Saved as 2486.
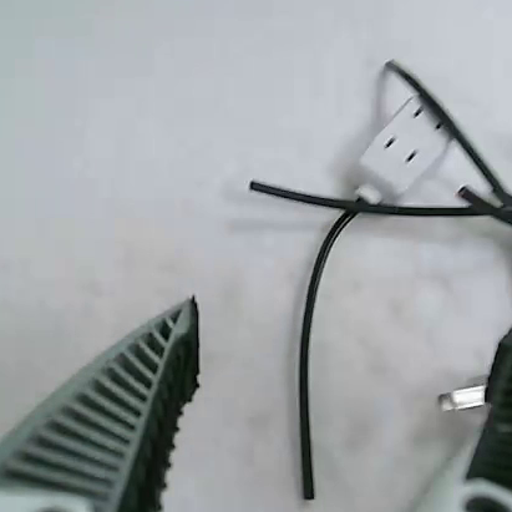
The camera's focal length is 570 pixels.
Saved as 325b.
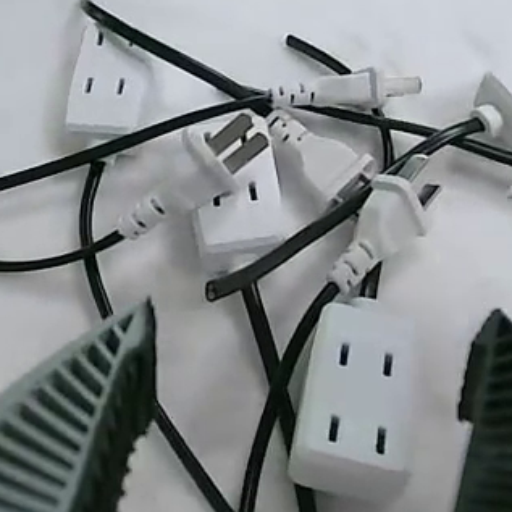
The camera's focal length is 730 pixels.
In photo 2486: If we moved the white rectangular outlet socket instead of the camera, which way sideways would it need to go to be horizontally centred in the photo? Left.
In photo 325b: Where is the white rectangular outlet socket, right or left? Left.
